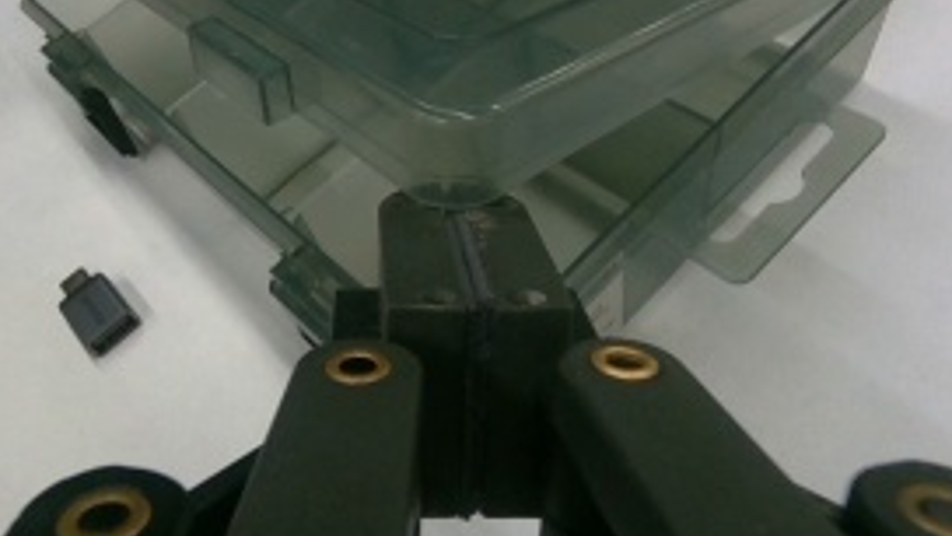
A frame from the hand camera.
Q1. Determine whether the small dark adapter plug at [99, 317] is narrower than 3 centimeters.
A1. yep

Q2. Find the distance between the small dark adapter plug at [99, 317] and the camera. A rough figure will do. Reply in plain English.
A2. It's 19 centimeters away.

